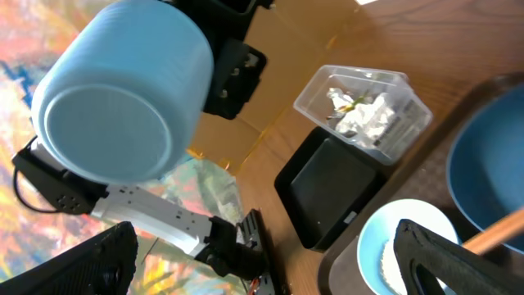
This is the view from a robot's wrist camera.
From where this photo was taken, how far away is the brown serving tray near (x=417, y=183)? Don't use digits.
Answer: Thirty-eight centimetres.
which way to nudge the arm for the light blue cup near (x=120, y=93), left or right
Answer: Left.
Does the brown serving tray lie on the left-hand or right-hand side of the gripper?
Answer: Right.
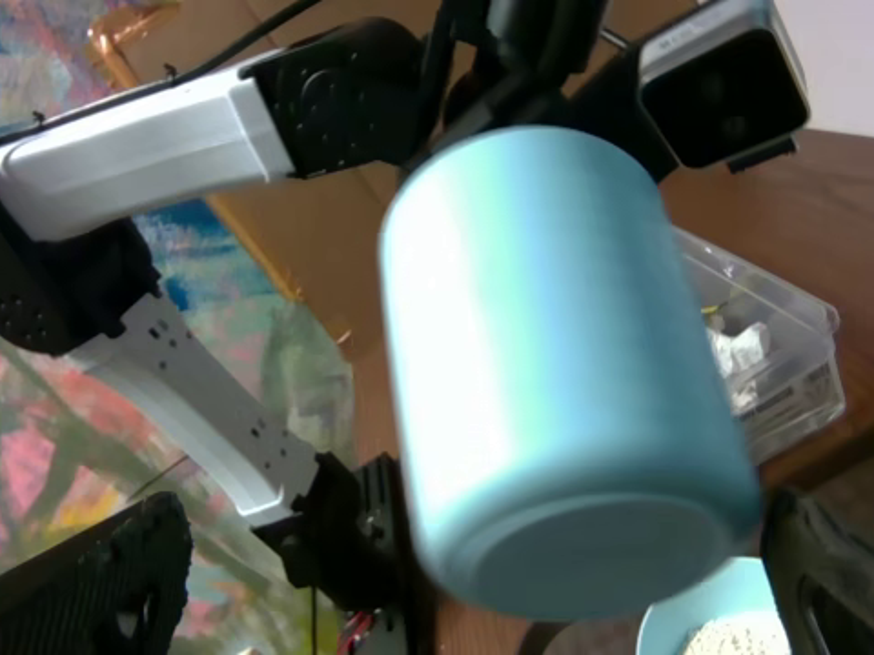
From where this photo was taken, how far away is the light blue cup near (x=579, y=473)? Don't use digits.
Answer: Eight centimetres.
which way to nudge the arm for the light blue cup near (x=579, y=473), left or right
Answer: Right.
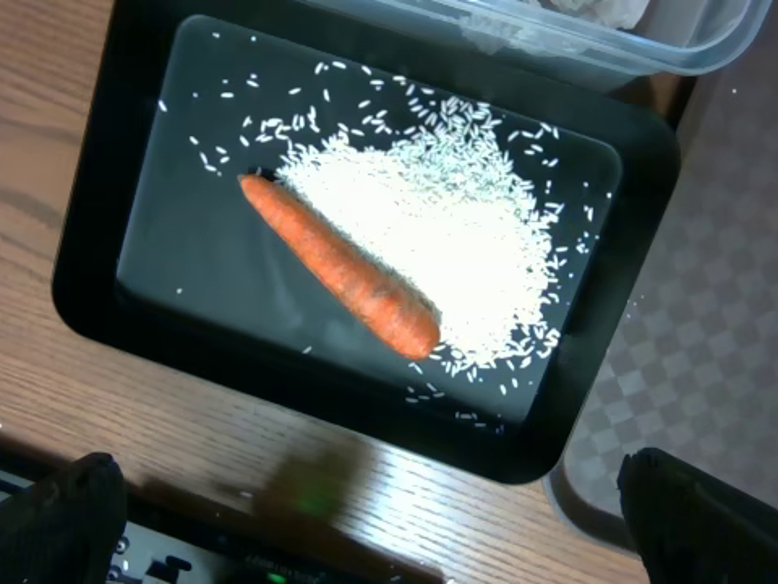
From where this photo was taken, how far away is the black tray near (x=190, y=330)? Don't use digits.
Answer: Thirty centimetres.
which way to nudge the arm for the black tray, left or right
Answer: Left.
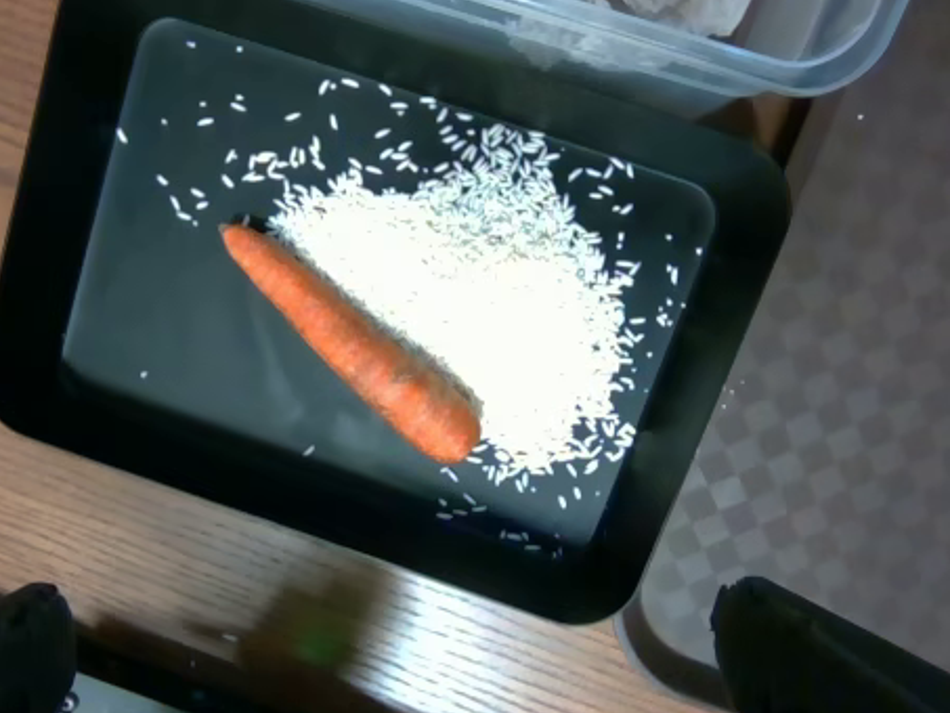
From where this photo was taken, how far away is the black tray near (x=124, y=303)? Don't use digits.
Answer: Thirty centimetres.
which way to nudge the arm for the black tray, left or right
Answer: Left.
